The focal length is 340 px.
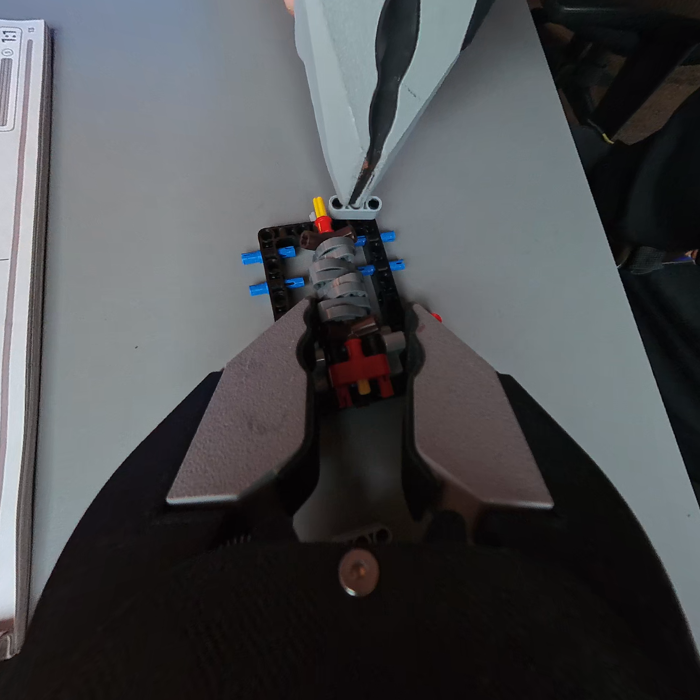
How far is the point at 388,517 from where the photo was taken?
0.458 ft

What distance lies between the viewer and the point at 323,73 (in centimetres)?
10.5

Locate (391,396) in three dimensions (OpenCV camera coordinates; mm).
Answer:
(18, 19, 141)

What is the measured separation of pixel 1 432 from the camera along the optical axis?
0.422 feet

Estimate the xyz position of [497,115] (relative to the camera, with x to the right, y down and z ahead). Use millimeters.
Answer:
(90, -143, 195)

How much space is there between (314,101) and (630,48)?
657mm

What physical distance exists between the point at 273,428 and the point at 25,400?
0.115m

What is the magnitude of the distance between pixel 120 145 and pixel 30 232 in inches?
2.28

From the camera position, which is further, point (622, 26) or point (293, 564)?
point (622, 26)

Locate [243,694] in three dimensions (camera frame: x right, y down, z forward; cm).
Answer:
(-1.2, 4.0, 4.2)

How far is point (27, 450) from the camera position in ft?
0.426

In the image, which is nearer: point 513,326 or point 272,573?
point 272,573

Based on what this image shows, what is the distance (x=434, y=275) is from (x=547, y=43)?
1260mm

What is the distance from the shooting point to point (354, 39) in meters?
0.099

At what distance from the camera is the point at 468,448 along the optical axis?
73mm

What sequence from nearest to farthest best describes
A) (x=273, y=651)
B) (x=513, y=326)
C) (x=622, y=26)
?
(x=273, y=651)
(x=513, y=326)
(x=622, y=26)

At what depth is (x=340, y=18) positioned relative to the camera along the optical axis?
95 millimetres

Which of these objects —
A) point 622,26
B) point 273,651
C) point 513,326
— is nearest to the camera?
point 273,651

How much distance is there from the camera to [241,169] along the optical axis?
0.168 metres

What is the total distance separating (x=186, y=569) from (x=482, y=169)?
8.44 inches

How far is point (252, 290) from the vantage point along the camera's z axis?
0.147 meters

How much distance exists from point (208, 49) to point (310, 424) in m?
0.221
